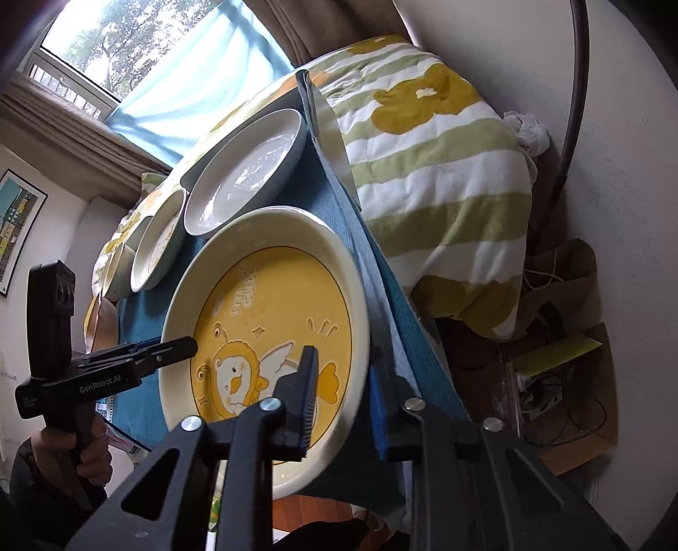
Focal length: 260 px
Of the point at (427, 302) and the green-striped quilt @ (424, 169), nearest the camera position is the green-striped quilt @ (424, 169).
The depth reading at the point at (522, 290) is 41.5 cm.
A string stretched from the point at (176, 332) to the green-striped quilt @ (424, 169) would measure 39.0 cm.
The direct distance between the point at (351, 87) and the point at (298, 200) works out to 60.7 cm.
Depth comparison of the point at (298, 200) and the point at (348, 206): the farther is the point at (298, 200).
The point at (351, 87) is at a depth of 56.2 cm.
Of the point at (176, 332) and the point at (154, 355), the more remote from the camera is the point at (176, 332).
